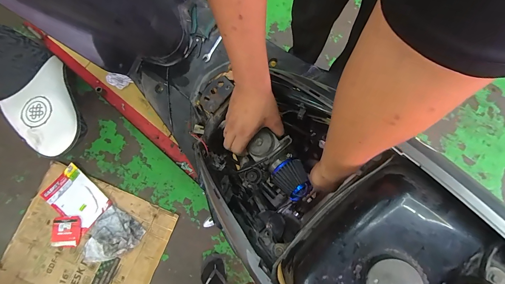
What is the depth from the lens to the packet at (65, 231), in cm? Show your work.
Opposite edges: (51, 231), (81, 231)
Physical size across the view ≈ 12.8 cm
Size in pixels = 81 - 51 = 30 px
Focal length ≈ 260 px
Distance = focal length * physical size / size in pixels = 260 * 12.8 / 30 = 110.9 cm
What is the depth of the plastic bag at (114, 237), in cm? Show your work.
Opposite edges: (125, 212), (88, 262)
Physical size across the view ≈ 26.4 cm
Size in pixels = sqrt((125 - 88)^2 + (262 - 212)^2) = 62 px
Distance = focal length * physical size / size in pixels = 260 * 26.4 / 62 = 110.7 cm
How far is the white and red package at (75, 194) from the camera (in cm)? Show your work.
Opposite edges: (55, 179), (97, 218)
Physical size across the view ≈ 25.0 cm
Size in pixels = sqrt((97 - 55)^2 + (218 - 179)^2) = 57 px
Distance = focal length * physical size / size in pixels = 260 * 25.0 / 57 = 114.0 cm
